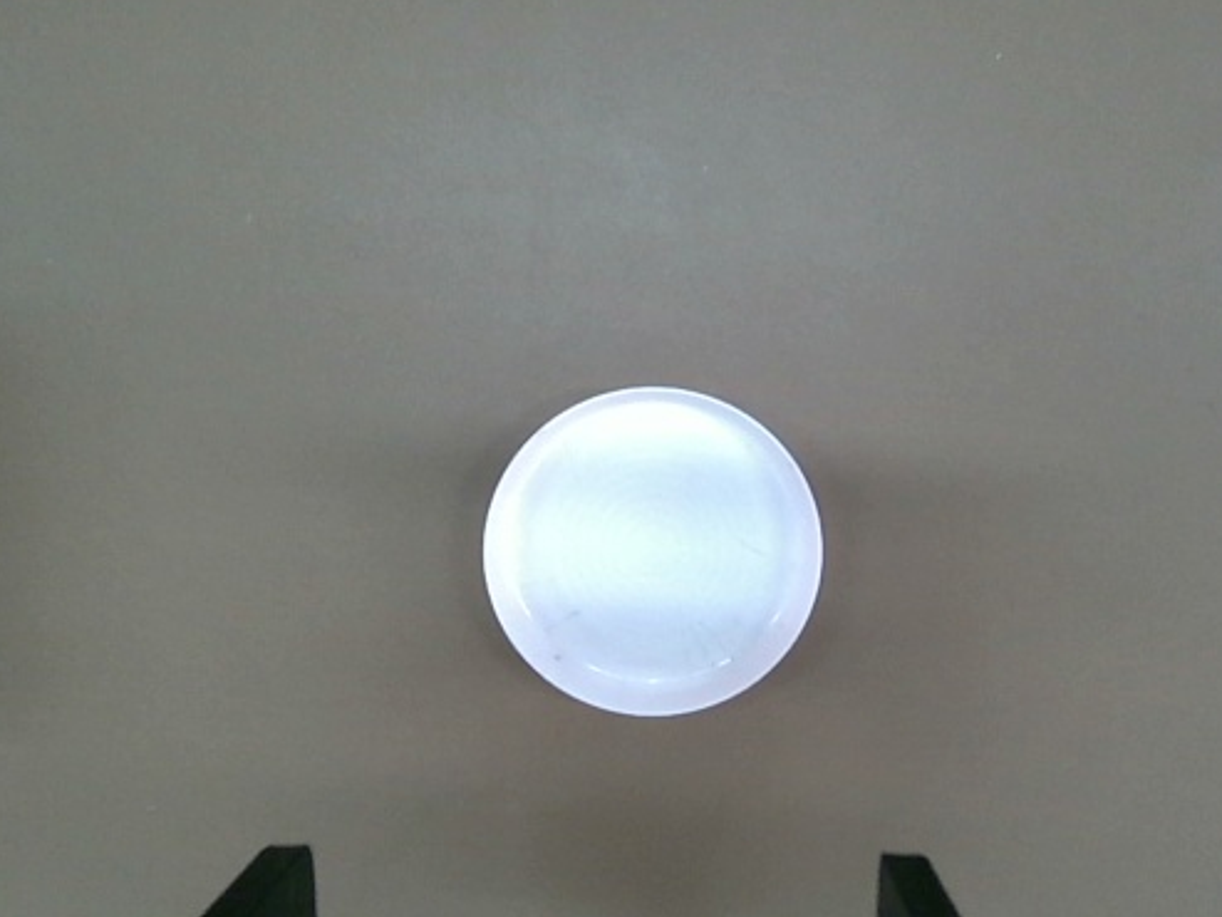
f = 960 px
<question>How much distance separates the camera from the pink plate, in centimeters? Digits only.</question>
<answer>54.1</answer>
<question>Is the pink plate's width under 10 cm? Answer yes or no.</question>
<answer>No.</answer>
